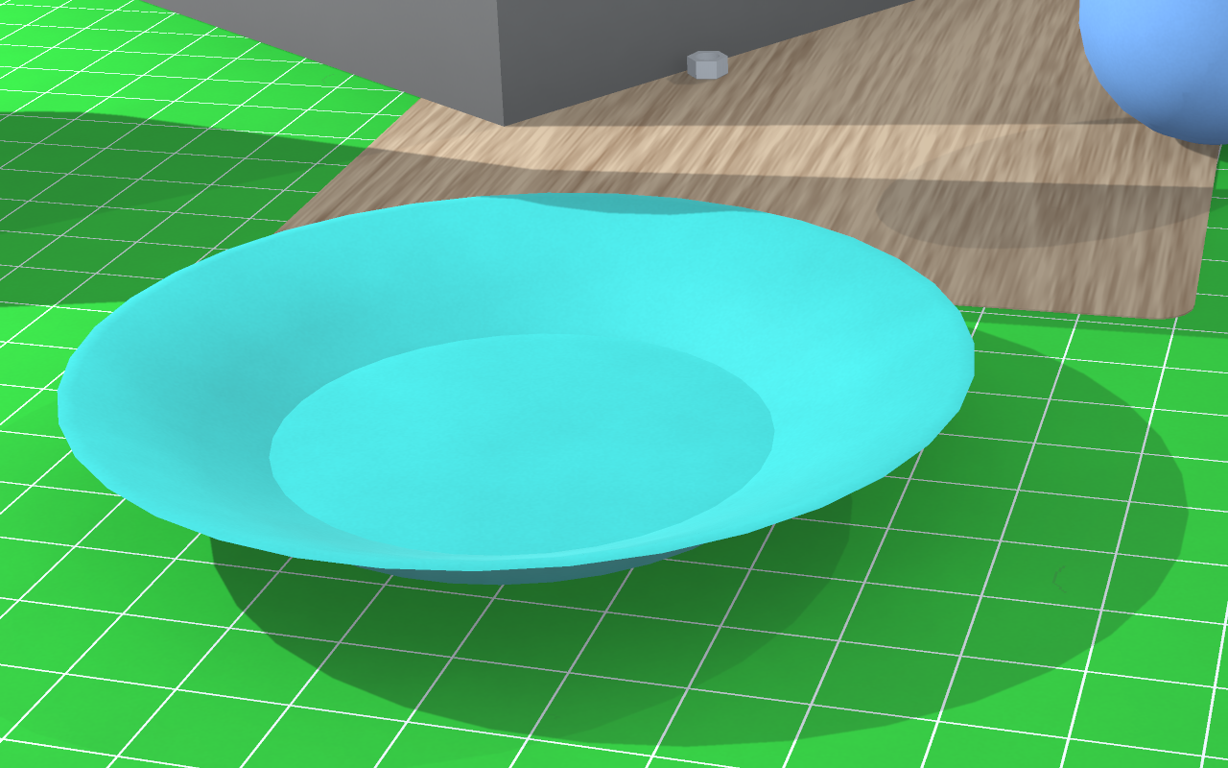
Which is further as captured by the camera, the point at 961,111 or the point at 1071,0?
the point at 1071,0

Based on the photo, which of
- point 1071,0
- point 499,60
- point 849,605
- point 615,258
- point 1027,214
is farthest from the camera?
point 1071,0

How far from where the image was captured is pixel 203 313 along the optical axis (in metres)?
0.486

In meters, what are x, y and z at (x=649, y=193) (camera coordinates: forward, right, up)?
(0.586, 0.009, 0.045)

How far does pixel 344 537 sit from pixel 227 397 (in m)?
0.059

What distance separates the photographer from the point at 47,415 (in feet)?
1.592

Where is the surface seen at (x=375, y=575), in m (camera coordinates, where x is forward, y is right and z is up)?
(0.421, -0.041, -0.033)

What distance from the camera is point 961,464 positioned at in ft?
1.479

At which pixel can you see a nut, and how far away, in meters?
(707, 64), 0.663 meters

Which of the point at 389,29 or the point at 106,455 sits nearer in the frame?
the point at 106,455

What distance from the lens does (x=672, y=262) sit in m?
0.509

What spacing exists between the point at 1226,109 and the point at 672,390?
0.583ft

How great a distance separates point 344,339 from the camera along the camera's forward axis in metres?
0.495

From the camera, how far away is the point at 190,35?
0.724 metres

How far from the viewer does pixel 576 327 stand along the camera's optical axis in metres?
0.503

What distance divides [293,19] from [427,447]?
10.72 inches

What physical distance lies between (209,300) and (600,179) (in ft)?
0.446

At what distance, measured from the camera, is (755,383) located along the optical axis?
0.475 meters
